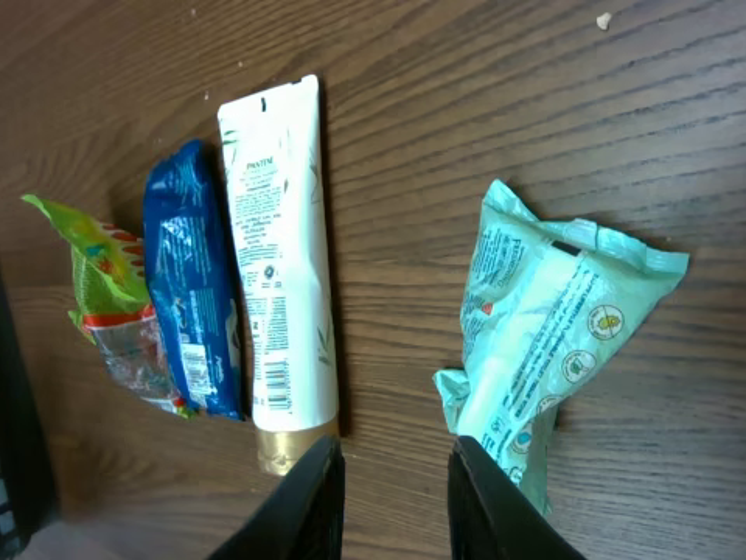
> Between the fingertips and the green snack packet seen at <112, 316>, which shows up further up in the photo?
The green snack packet seen at <112, 316>
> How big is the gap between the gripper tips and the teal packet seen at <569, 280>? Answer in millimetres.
112 millimetres
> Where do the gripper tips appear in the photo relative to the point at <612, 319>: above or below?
Below
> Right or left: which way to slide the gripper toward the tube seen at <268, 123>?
Left
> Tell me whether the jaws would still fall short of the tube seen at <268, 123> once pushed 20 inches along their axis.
No
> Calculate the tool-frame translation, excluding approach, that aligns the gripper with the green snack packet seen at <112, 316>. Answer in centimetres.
18.8 centimetres to the left, 9.1 centimetres down
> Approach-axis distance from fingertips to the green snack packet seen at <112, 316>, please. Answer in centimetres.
22.0 centimetres
